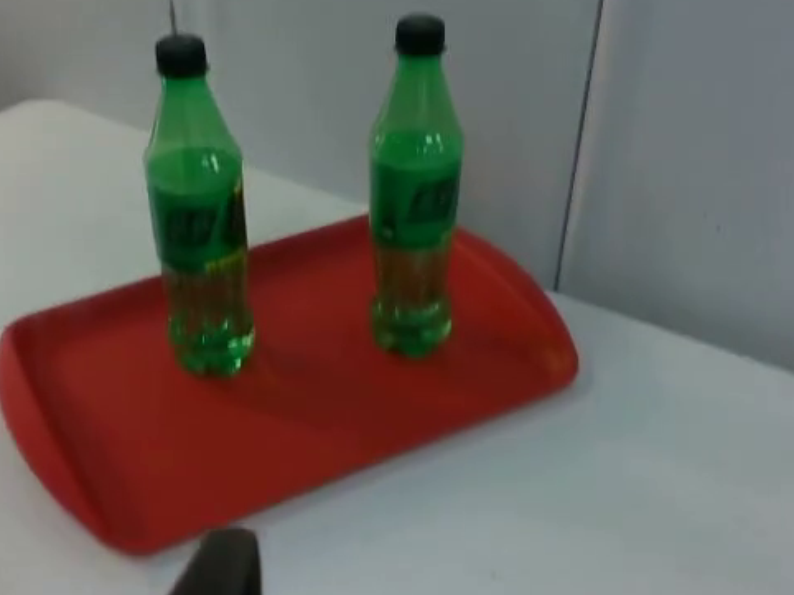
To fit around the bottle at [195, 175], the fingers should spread 0.058 meters.
